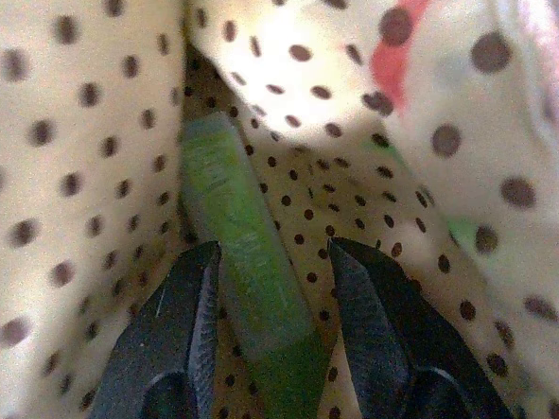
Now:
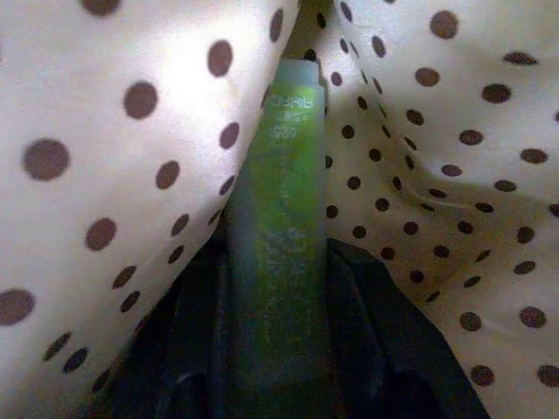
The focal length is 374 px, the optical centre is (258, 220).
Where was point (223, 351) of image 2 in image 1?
on the gripper
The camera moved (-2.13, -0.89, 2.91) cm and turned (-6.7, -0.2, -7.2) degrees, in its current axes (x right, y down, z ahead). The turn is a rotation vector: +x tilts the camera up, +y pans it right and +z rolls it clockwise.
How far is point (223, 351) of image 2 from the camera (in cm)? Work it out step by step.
Same point in image 1: it moves with the camera, so can't triangulate
Depth by eye ≈ 6.2 cm
